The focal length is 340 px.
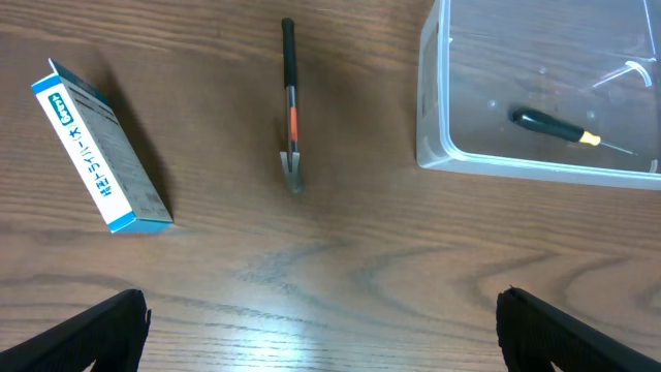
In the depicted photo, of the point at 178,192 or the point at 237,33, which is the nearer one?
the point at 178,192

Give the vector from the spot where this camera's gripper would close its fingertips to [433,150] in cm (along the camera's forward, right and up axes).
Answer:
(20.0, 8.9, 6.6)

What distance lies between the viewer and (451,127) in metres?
0.36

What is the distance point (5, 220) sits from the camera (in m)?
0.31

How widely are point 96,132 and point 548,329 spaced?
0.32m

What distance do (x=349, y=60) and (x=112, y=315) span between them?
1.121 ft

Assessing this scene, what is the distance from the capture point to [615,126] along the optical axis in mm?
382

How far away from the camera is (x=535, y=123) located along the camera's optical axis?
361mm

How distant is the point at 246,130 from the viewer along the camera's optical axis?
34.3 centimetres

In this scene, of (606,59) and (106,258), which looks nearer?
(106,258)

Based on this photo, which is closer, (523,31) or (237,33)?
(237,33)

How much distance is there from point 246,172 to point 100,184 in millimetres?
124

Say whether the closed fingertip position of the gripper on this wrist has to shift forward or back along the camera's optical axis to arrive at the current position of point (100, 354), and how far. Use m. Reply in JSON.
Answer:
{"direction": "back", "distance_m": 0.026}

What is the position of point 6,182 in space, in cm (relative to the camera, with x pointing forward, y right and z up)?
(31.5, -30.9, 0.4)

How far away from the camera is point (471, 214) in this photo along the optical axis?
351 millimetres

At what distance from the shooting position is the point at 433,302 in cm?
33.4

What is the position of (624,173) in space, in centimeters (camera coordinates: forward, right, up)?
(27.0, 23.7, 1.1)

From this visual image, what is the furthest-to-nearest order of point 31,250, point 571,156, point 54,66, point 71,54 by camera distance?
point 571,156, point 71,54, point 31,250, point 54,66

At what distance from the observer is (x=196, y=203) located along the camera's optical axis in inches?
12.91

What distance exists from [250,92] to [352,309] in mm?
243

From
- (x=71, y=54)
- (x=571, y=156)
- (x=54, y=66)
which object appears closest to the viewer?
(x=54, y=66)

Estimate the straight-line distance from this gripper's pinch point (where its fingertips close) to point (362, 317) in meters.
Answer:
0.25

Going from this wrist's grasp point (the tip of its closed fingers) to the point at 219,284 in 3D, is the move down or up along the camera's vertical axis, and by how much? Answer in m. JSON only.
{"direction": "down", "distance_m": 0.060}

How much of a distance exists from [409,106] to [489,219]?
14.6 centimetres

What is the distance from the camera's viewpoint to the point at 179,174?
1.085 ft

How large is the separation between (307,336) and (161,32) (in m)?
0.34

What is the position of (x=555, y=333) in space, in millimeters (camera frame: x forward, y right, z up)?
(71, 47, -31)
